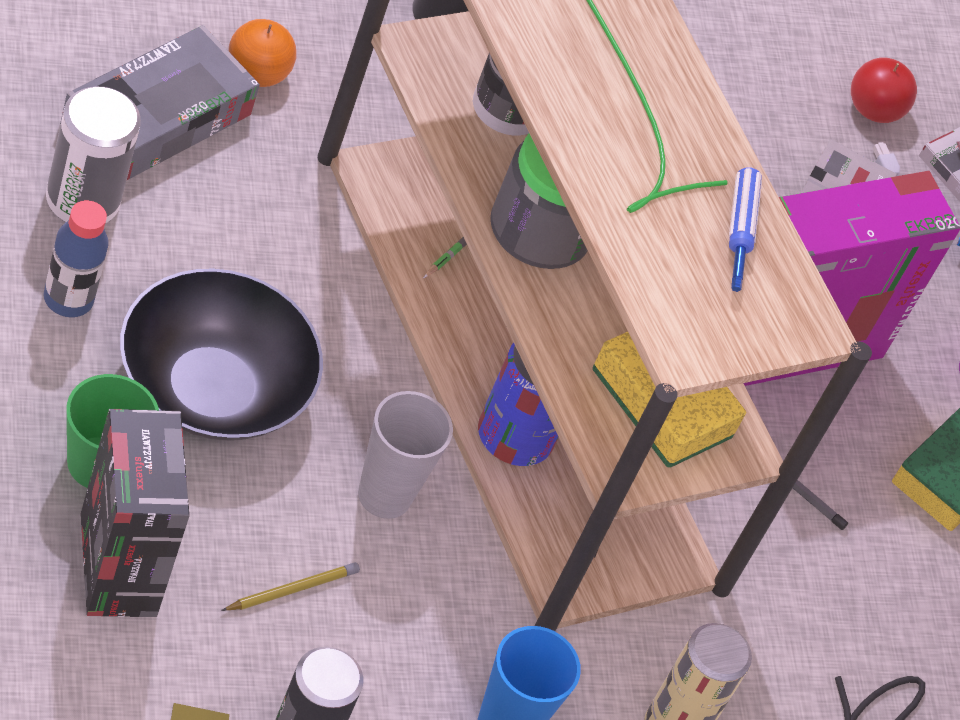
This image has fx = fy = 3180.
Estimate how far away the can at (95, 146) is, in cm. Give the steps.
Real size ≈ 10.0 cm
Edge pixels: (83, 200), (108, 88)
Apparent size = √((108 - 83)² + (200 - 88)²) = 115 px
Distance = focal length × real size / apparent size = 3180 × 10.0 / 115 = 276.5 cm
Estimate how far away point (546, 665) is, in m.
2.56
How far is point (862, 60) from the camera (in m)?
3.14
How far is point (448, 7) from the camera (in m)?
2.98
